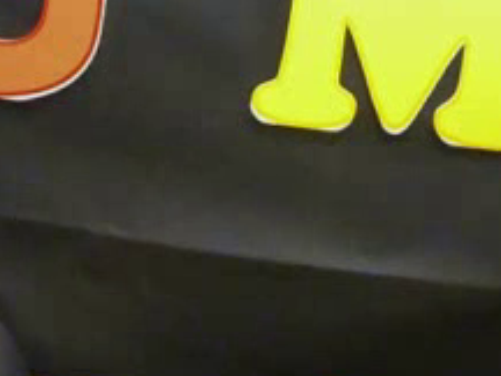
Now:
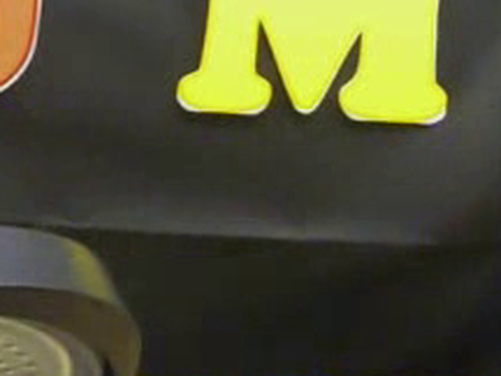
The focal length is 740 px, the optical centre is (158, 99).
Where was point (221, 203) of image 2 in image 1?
[294, 226]
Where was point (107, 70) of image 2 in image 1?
[177, 72]
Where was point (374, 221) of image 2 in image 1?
[459, 259]
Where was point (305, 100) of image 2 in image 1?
[394, 119]
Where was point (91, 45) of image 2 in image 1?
[160, 44]
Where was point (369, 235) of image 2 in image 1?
[452, 274]
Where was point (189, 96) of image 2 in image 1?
[264, 106]
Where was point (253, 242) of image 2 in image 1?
[322, 270]
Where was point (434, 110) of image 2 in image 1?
out of view
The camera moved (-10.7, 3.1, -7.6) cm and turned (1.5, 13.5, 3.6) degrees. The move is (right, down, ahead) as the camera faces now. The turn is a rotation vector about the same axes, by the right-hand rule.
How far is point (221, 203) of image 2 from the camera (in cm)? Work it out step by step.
Same point in image 1: (294, 226)
Lens distortion: too large to triangulate
Depth ≈ 86.4 cm
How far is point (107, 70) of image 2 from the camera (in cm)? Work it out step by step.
Same point in image 1: (177, 72)
Lens distortion: small
Without the rotation = (177, 72) rotated by (-1.5, -13.5, -3.6) degrees = (-1, 95)
Parallax in x = -1 - 107 = -108 px
Pixels from centre = -1 - 158 = -159 px
Depth = (focal length × move right - pixels from centre × move ahead) / parallax = (740 × (-10.7) - (-159) × (-7.6)) / (-108) = (-7918 - 1208.4) / (-108) = -9126.4 / (-108) = 84.5 cm
